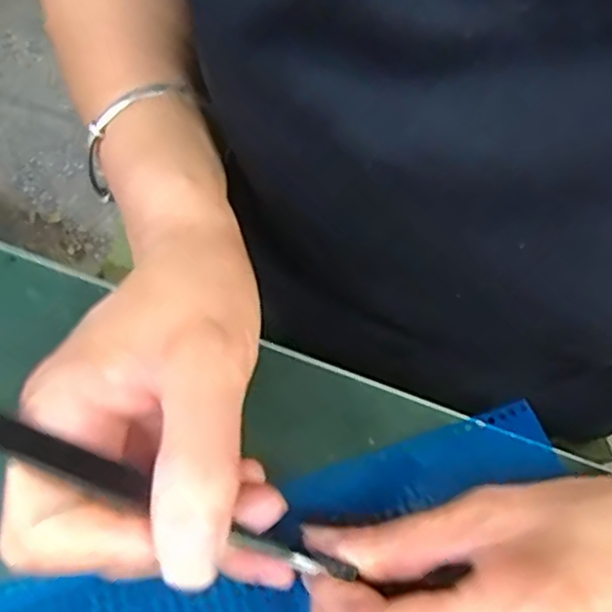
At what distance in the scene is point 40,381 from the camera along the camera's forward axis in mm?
192

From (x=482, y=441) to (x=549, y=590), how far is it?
9.2cm

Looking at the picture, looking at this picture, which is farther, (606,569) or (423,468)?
(423,468)

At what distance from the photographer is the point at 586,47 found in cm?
19.9

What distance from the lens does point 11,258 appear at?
0.939 feet

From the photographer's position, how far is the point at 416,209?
25.6 centimetres

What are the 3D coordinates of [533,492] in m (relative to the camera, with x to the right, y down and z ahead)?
(0.068, 0.056, 0.216)

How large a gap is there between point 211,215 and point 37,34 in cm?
126.4

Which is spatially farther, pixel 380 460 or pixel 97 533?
pixel 380 460

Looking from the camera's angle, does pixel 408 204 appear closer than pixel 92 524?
No

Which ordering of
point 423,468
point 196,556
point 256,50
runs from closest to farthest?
point 196,556 → point 256,50 → point 423,468

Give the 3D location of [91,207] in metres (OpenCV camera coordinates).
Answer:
(-0.359, -0.163, 1.164)

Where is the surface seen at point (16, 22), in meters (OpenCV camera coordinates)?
(-0.552, -0.537, 1.328)

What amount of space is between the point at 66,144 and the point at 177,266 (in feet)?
3.659

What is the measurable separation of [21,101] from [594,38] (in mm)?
1270

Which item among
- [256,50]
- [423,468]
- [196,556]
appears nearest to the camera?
[196,556]

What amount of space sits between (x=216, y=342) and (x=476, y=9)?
119 millimetres

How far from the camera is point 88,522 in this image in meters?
0.175

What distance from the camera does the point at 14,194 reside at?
119.1cm

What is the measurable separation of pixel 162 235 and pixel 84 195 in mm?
999

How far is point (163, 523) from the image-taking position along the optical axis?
0.573 ft

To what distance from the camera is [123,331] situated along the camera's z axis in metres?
0.200

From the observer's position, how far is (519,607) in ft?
0.582
